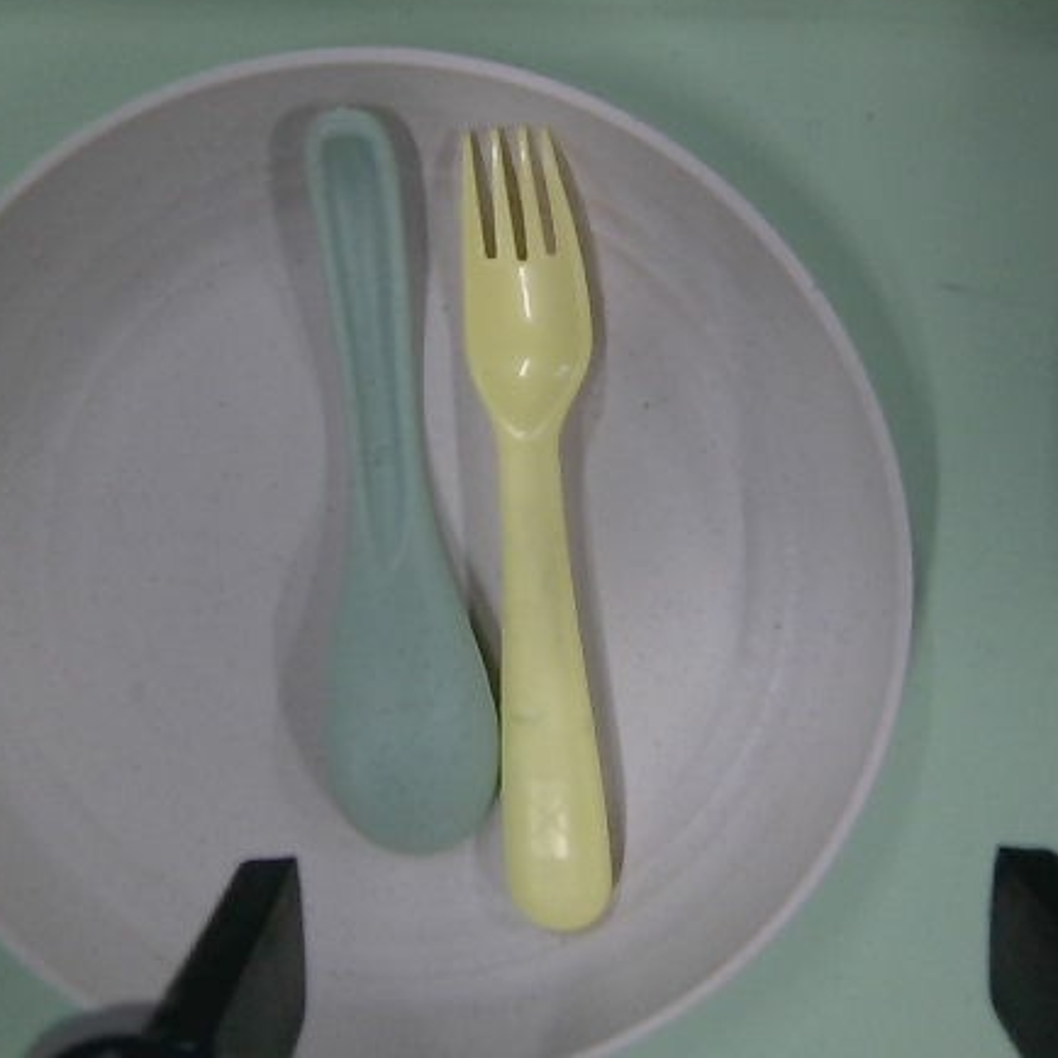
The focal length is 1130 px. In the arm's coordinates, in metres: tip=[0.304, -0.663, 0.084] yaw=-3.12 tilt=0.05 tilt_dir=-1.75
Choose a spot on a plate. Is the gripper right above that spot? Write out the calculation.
Plate: at (98, 491)
Going straight down, the gripper lands at: (612, 729)
Error right in the picture ≈ -0.104 m
Error up in the picture ≈ 0.053 m
Picture right, in the arm's axes = (cos(yaw), sin(yaw)) = (cos(-3.12), sin(-3.12)) = (-1.000, -0.022)
Picture up, in the arm's axes = (-sin(yaw), cos(yaw)) = (0.022, -1.000)
Move = error right × picture right + error up × picture up = -0.104 × (-1.000, -0.022) + 0.053 × (0.022, -1.000) = (0.105, -0.051) m
Goal = tip + move = (0.304, -0.663) + (0.105, -0.051) = (0.409, -0.714) m
Distance to move = √(0.105² + (-0.051)²) = 0.117 m
Lined up (within 0.02 m)? 0.117 ≥ 0.02, so no
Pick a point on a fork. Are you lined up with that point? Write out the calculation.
Fork: at (527, 288)
Going straight down, the gripper lands at: (612, 729)
Error right in the picture ≈ -0.015 m
Error up in the picture ≈ 0.090 m
Picture right, in the arm's axes = (cos(yaw), sin(yaw)) = (cos(-3.12), sin(-3.12)) = (-1.000, -0.022)
Picture up, in the arm's axes = (-sin(yaw), cos(yaw)) = (0.022, -1.000)
Move = error right × picture right + error up × picture up = -0.015 × (-1.000, -0.022) + 0.090 × (0.022, -1.000) = (0.017, -0.090) m
Goal = tip + move = (0.304, -0.663) + (0.017, -0.090) = (0.321, -0.753) m
Distance to move = √(0.017² + (-0.090)²) = 0.092 m
Lined up (within 0.02 m)? 0.092 ≥ 0.02, so no
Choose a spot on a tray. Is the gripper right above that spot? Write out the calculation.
Tray: at (1042, 169)
Going straight down, the gripper lands at: (612, 729)
Error right in the picture ≈ 0.088 m
Error up in the picture ≈ 0.114 m
Picture right, in the arm's axes = (cos(yaw), sin(yaw)) = (cos(-3.12), sin(-3.12)) = (-1.000, -0.022)
Picture up, in the arm's axes = (-sin(yaw), cos(yaw)) = (0.022, -1.000)
Move = error right × picture right + error up × picture up = 0.088 × (-1.000, -0.022) + 0.114 × (0.022, -1.000) = (-0.085, -0.116) m
Goal = tip + move = (0.304, -0.663) + (-0.085, -0.116) = (0.219, -0.779) m
Distance to move = √((-0.085)² + (-0.116)²) = 0.144 m
Lined up (within 0.02 m)? 0.144 ≥ 0.02, so no
